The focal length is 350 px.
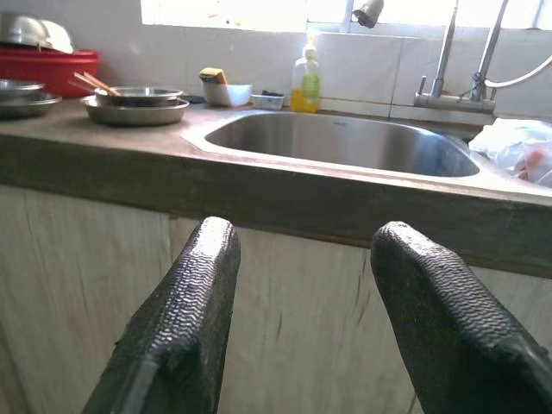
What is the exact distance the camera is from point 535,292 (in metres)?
0.41

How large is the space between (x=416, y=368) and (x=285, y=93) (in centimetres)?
89.6

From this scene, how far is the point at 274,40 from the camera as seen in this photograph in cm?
87.4

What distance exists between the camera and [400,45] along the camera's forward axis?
2.676 ft

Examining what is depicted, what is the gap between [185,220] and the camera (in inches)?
19.09

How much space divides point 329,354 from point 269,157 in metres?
0.30

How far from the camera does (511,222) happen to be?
37.0 centimetres

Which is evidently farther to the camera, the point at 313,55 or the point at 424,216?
the point at 313,55

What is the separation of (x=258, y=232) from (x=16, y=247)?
1.466 feet

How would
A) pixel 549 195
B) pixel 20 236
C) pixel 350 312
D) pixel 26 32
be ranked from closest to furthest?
pixel 549 195, pixel 350 312, pixel 20 236, pixel 26 32

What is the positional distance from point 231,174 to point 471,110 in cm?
58.4

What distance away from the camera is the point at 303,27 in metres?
0.93

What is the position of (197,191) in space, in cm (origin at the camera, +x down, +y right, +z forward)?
(-1.4, -9.8, 44.7)

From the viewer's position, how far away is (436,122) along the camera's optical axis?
83.7cm

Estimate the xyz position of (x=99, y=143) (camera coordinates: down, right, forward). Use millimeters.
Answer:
(-79, -234, 468)

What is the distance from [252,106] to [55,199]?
51.1 centimetres

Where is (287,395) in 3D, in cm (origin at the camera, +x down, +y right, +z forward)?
(31.5, 2.1, 57.2)

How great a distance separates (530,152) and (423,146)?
0.857ft

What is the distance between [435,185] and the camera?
388 mm

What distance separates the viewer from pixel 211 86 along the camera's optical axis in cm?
83.7

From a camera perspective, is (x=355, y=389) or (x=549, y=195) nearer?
(x=549, y=195)

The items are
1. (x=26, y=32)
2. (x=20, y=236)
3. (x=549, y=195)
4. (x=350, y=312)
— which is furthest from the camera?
(x=26, y=32)

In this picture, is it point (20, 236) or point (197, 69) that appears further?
point (197, 69)
